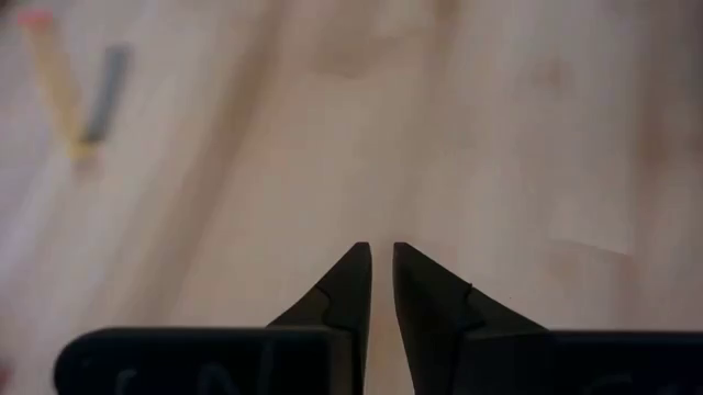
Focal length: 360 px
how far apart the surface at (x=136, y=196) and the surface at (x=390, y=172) approximately 17.2 centimeters
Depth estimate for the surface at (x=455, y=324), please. approximately 6.0 centimeters
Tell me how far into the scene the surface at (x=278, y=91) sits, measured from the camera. approximately 25.8 centimeters
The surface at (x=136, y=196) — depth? approximately 23.9 centimeters
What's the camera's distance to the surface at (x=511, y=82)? approximately 24.4 centimeters
